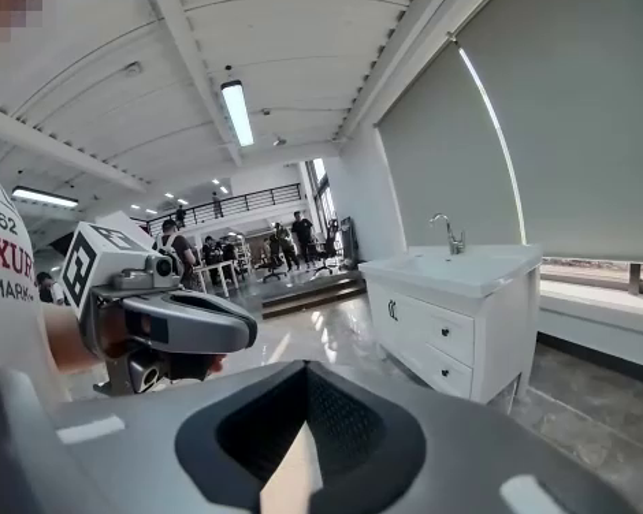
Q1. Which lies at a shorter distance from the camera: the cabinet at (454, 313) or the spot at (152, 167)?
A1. Closer: the cabinet at (454, 313)

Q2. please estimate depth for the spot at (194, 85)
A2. The spot at (194, 85) sits about 5.3 ft away.

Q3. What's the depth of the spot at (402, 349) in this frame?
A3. I'd estimate 4.0 ft.

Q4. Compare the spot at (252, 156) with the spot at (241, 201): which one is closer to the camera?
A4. Pretty sure it's the spot at (252, 156).

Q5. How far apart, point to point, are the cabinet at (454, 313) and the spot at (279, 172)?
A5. Close to 16.5 ft.

